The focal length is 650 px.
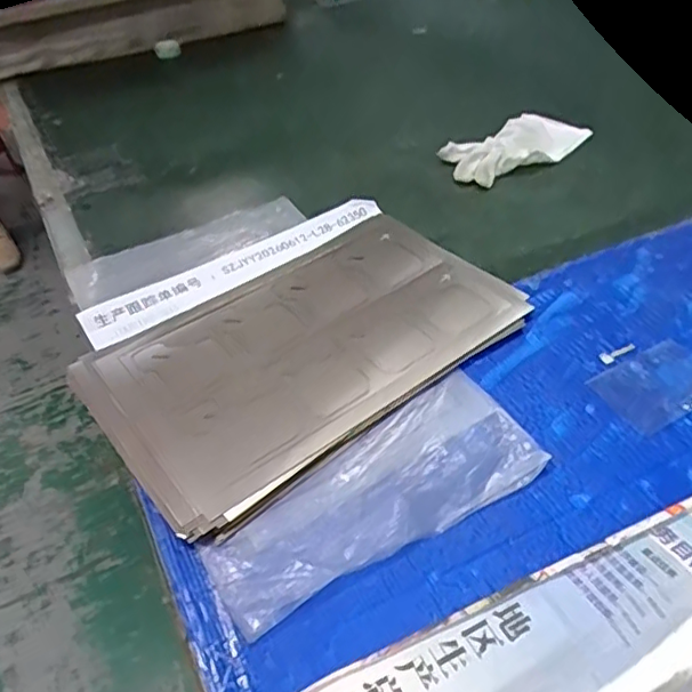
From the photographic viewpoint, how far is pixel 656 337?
500 mm

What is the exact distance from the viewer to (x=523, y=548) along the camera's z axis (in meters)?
0.383

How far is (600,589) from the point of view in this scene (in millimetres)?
355

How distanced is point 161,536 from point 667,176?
602 millimetres

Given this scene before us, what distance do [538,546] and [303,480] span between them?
0.147 m

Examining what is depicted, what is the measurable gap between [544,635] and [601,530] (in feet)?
0.271

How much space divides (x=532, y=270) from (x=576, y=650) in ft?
1.073

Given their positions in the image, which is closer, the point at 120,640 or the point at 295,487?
the point at 295,487

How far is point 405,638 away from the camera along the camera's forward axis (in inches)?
13.46

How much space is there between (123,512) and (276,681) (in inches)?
42.02

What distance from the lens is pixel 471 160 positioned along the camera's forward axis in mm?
679

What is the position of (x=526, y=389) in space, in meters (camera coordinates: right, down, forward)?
(0.130, 0.032, 0.466)

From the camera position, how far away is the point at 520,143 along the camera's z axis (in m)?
0.710

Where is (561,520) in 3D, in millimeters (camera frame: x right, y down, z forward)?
(131, 106, 395)

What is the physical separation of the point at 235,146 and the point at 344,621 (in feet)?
1.816

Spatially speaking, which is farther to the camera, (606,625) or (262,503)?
(262,503)

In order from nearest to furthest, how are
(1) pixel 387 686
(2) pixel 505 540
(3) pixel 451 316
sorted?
(1) pixel 387 686
(2) pixel 505 540
(3) pixel 451 316

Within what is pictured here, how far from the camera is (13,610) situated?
116.3cm

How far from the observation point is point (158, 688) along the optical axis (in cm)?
105.3

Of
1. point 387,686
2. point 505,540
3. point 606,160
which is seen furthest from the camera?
point 606,160

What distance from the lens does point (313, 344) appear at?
485 mm

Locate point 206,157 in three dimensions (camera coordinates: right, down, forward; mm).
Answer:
(-154, -208, 714)

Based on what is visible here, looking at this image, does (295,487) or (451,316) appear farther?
(451,316)
